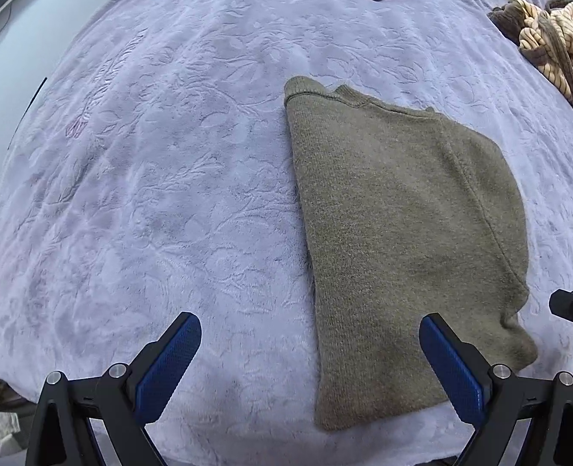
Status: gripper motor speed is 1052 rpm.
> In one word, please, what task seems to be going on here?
Folding
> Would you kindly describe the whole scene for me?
A brownish-grey piece of cloth lies loosely folded on a pale lavender, slightly wrinkled fabric surface. Dark gripper parts with blue pads reach in from the lower left and lower right. A braided, brown and beige item is partly visible in the top right corner.
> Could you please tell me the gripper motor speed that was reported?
The reported gripper motor speed is 1052 rpm.
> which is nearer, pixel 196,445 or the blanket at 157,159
Pixel 196,445.
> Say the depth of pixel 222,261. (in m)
0.205 metres.
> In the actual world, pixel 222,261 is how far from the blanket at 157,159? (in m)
0.126 metres.
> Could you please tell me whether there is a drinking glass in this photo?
No, there isn't.
